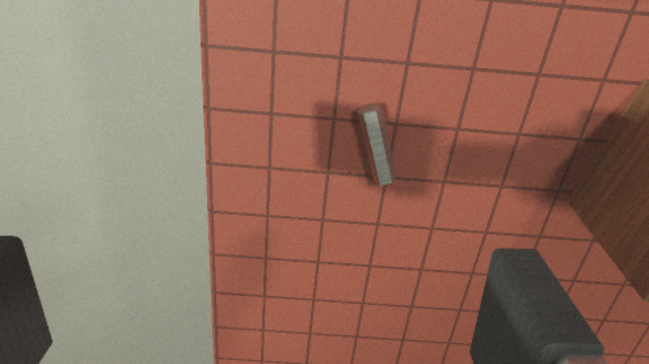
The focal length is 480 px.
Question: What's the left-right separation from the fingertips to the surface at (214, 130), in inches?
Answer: Left by 1.2 inches

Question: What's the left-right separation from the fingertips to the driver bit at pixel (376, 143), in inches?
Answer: Right by 1.3 inches

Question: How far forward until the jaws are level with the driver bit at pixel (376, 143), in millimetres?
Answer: 100 millimetres

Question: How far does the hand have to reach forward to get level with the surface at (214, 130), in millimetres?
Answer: 109 millimetres

